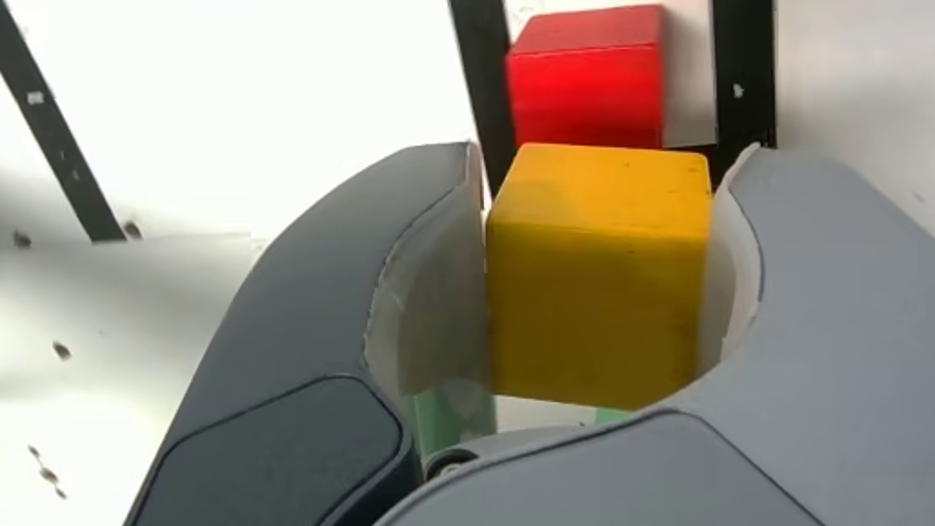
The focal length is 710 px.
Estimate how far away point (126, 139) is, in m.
0.284
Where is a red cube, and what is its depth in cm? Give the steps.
Position in the image: (586, 70)
Opposite edges: (508, 77), (663, 77)
Span in the image = 663 - 508 = 155 px
Actual span: about 4.1 cm
Depth = focal length * actual span / span in the image = 710 * 4.1 / 155 = 18.8 cm
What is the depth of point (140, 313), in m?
0.335
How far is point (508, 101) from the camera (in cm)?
24.0
